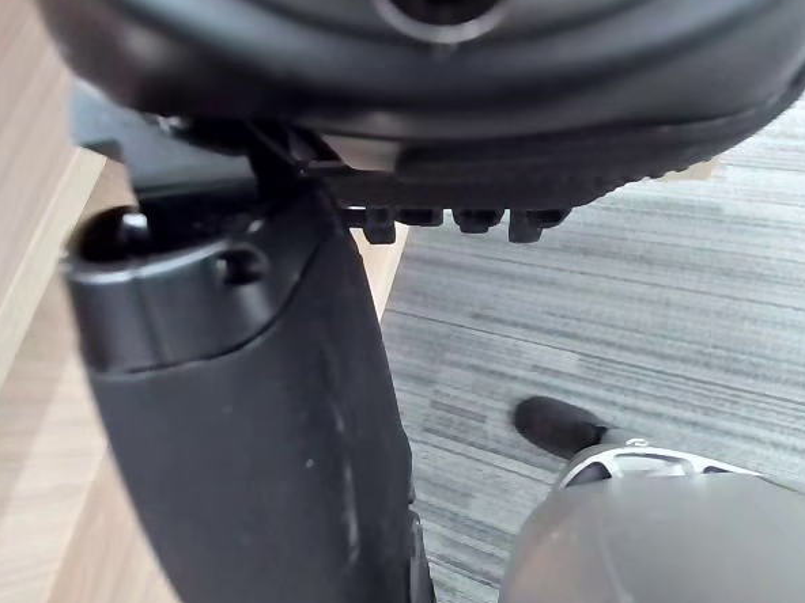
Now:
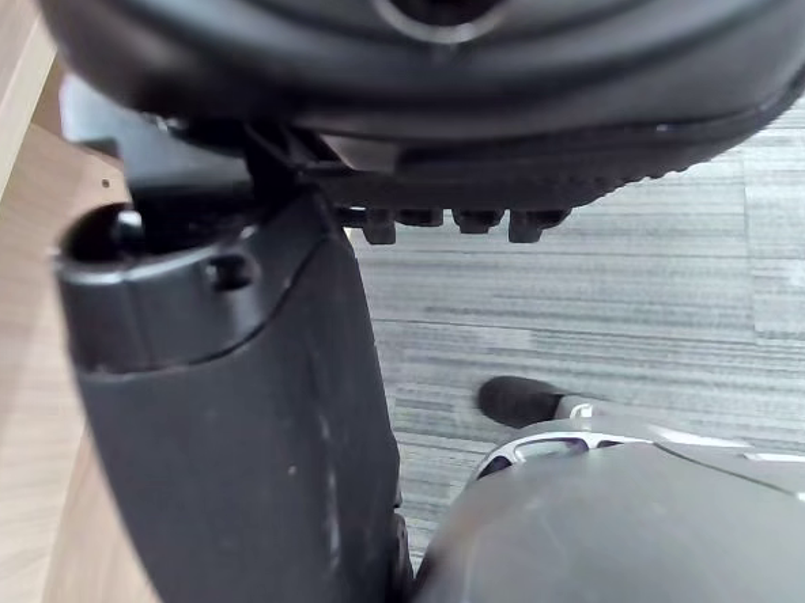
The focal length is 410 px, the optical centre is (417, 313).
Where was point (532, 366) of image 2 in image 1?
[575, 391]
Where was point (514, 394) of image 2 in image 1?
[554, 418]
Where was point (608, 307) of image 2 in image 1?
[667, 343]
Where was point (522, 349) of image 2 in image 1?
[568, 372]
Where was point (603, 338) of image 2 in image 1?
[656, 375]
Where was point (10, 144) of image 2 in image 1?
hidden
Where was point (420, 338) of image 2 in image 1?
[463, 344]
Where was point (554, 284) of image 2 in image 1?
[611, 310]
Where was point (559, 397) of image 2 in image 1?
[603, 429]
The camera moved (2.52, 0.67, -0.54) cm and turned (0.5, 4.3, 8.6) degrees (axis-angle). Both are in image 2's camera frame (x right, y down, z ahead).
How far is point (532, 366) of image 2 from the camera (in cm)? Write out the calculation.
In image 1: (575, 391)
Lens distortion: small
Without the rotation = (575, 391) rotated by (-0.5, -4.3, -8.6) degrees = (551, 371)
Shift in x = 551 − 532 = 19 px
Pixels from centre = 551 − 417 = 134 px
Depth = (focal length × move right − pixels from centre × move ahead) ÷ shift = (410 × 2.52 − 134 × (-0.54)) ÷ 19 = (1033.2 − (-72.36)) ÷ 19 = 1105.56 ÷ 19 = 58.2 cm
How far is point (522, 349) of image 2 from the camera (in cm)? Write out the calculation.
In image 1: (568, 372)
Lens distortion: small
Without the rotation = (568, 372) rotated by (-0.5, -4.3, -8.6) degrees = (541, 354)
Shift in x = 541 − 522 = 19 px
Pixels from centre = 541 − 417 = 124 px
Depth = (focal length × move right − pixels from centre × move ahead) ÷ shift = (410 × 2.52 − 124 × (-0.54)) ÷ 19 = (1033.2 − (-66.96)) ÷ 19 = 1100.16 ÷ 19 = 57.9 cm
